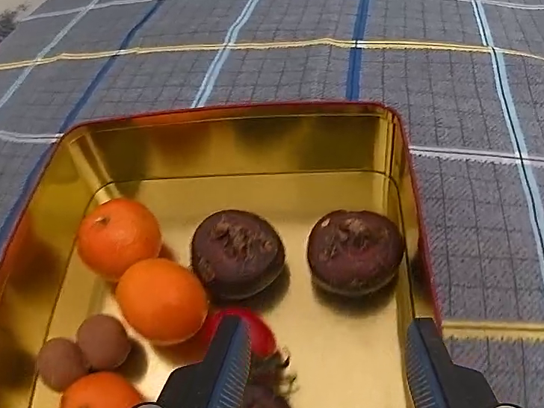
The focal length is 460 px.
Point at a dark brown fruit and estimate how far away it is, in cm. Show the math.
Position in the image: (238, 254)
Edge pixels: (209, 216), (262, 290)
Size in the image = sqrt((262 - 209)^2 + (290 - 216)^2) = 91 px
Real size: about 4.1 cm
Depth = focal length * real size / size in the image = 460 * 4.1 / 91 = 20.7 cm
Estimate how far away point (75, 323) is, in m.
0.198
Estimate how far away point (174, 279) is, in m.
0.178
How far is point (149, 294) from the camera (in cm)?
17.3
